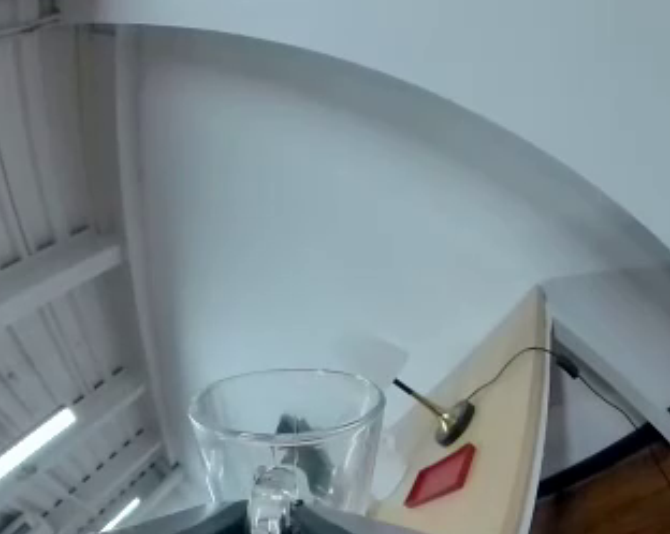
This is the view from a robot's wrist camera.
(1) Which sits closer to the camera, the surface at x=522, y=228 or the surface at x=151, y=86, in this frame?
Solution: The surface at x=522, y=228
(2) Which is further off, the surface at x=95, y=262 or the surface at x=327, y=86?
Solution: The surface at x=95, y=262
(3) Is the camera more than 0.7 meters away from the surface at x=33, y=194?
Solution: Yes
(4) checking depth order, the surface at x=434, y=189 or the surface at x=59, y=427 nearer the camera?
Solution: The surface at x=434, y=189
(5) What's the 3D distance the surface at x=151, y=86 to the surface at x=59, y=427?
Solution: 2.34 meters
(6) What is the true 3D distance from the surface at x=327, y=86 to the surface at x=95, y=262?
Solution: 1.82 meters
